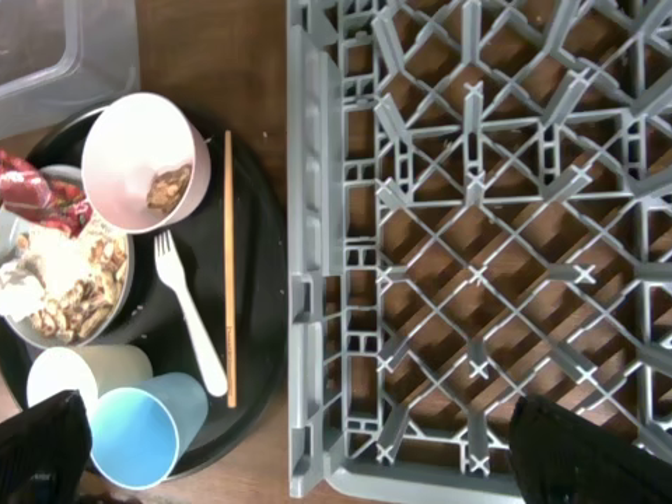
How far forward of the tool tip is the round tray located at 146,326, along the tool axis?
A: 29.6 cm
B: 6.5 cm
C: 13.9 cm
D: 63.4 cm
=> A: 29.6 cm
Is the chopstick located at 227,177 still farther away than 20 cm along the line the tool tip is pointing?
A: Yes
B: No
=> A: Yes
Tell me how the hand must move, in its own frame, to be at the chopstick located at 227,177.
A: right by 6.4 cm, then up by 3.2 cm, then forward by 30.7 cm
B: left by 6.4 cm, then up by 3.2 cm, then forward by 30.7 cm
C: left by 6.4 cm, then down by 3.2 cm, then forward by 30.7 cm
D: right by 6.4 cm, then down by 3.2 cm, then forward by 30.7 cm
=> C: left by 6.4 cm, then down by 3.2 cm, then forward by 30.7 cm
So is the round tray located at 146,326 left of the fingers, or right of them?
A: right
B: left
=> B: left
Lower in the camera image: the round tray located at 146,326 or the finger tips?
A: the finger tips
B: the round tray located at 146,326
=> A: the finger tips
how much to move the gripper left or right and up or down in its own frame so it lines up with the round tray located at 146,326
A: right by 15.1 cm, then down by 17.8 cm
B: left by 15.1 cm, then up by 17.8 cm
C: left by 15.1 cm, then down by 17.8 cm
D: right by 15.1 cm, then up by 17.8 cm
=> C: left by 15.1 cm, then down by 17.8 cm
